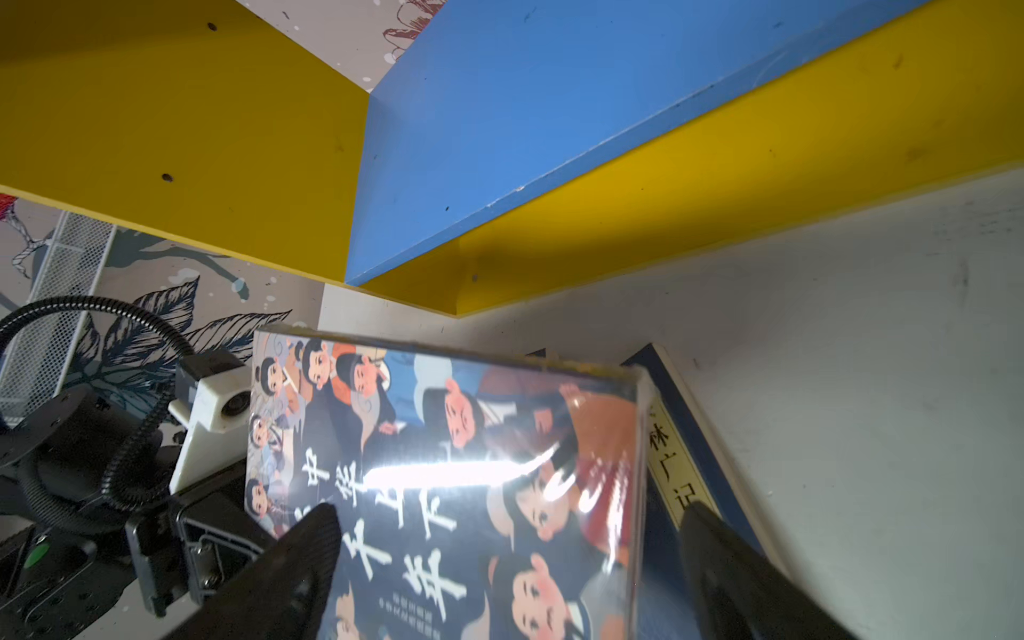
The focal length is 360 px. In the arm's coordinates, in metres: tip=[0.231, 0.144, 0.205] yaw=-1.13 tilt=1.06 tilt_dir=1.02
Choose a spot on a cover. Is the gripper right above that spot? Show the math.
Cover: pixel (443, 443)
Going straight down, the gripper lands at: (588, 504)
Error right in the image ≈ -0.057 m
Error up in the image ≈ 0.019 m
Image right, in the arm's axes = (cos(yaw), sin(yaw)) = (cos(-1.13), sin(-1.13)) = (0.427, -0.904)
Image up, in the arm's axes = (-sin(yaw), cos(yaw)) = (0.904, 0.427)
Move = error right · image right + error up · image up = -0.057 · (0.427, -0.904) + 0.019 · (0.904, 0.427) = (-0.007, 0.060) m
Goal = tip + move = (0.231, 0.144) + (-0.007, 0.060) = (0.224, 0.204) m
Distance to move = √((-0.007)² + 0.060²) = 0.060 m
Lined up (within 0.02 m)? 0.060 ≥ 0.02, so no
